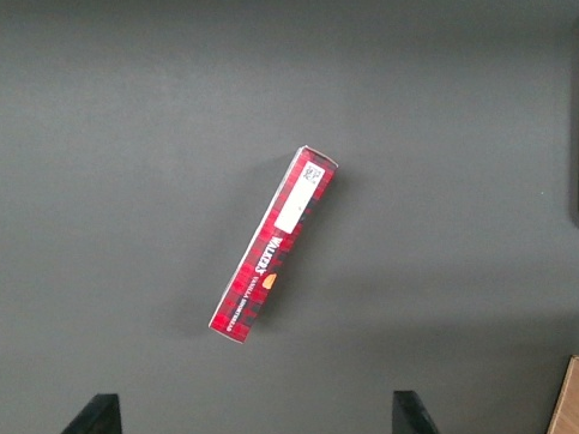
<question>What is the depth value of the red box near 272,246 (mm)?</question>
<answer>About 480 mm</answer>
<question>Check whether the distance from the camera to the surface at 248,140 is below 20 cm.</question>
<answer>No</answer>
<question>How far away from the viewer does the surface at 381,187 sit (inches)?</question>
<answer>About 21.7 in</answer>
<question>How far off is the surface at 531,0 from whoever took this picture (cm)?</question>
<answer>About 53.7 cm</answer>
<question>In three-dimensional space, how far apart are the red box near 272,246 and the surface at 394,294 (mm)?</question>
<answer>About 181 mm</answer>
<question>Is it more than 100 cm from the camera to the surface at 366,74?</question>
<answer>No</answer>
